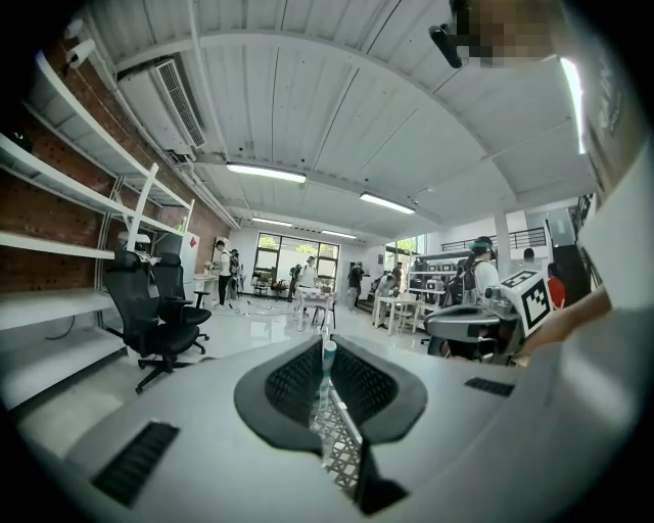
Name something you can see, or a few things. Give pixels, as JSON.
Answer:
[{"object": "straw", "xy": [327, 359]}]

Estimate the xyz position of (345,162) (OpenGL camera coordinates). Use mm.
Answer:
(282, 1550, -2190)

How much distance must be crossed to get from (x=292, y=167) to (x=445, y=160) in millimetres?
2419

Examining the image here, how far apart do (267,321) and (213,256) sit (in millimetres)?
2802

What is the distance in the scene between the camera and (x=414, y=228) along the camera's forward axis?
4.227 m

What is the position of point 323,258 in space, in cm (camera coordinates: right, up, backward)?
(-14.8, 5.7, -492.5)

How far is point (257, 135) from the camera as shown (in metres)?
1.684

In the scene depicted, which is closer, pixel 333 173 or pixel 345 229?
pixel 333 173

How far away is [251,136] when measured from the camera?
1.692 meters

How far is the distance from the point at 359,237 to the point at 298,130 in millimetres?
3633

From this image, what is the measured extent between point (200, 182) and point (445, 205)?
5.029m

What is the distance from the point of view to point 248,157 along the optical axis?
2143mm

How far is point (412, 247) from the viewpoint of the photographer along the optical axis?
4.995 m

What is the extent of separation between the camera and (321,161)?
2227mm

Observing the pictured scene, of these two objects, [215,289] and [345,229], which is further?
[345,229]

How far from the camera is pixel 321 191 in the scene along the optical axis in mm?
3122

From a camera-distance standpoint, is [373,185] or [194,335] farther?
[373,185]

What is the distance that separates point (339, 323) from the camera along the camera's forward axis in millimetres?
3498
